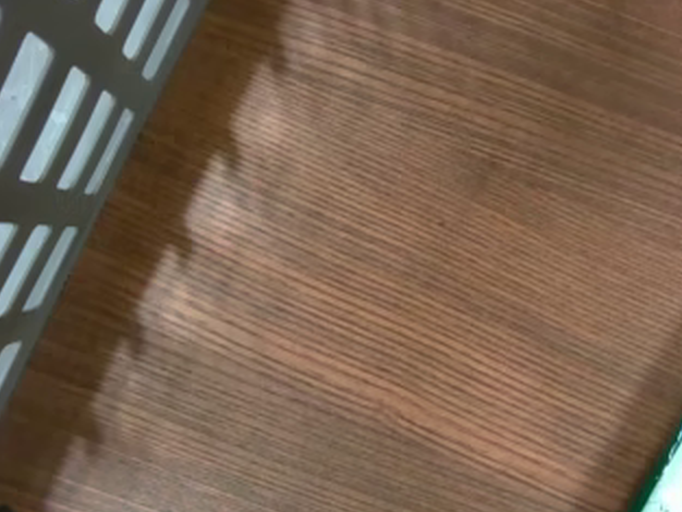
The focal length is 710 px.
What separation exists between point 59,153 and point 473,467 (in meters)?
0.168

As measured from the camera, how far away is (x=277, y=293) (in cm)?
25.5

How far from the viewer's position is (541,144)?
0.253 metres

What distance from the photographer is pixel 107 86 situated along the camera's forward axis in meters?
0.189

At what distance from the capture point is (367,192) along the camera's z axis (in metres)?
0.255

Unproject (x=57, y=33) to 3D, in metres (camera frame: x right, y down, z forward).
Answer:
(-0.055, -0.043, 0.146)

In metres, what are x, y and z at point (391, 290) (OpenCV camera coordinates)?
(0.018, 0.013, 0.253)

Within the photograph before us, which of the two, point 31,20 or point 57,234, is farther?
point 57,234

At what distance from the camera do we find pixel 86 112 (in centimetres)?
18.2

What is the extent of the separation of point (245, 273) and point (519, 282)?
0.098 meters

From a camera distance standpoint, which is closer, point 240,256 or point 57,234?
point 57,234

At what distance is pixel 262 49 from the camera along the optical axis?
0.850 feet

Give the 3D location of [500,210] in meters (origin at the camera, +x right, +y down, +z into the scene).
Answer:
(0.058, -0.016, 0.252)

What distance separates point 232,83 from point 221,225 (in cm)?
5.0

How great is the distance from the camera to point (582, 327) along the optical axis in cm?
24.9

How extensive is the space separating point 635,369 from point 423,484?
8.7 cm

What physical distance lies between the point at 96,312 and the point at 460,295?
0.424ft

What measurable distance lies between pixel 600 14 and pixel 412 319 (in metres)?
0.130

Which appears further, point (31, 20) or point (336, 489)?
point (336, 489)

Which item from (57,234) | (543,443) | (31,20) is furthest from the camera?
(543,443)

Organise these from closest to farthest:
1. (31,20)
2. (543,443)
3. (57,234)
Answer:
(31,20) → (57,234) → (543,443)

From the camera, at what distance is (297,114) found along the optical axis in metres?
0.257

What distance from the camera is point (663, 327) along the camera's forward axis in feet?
0.811
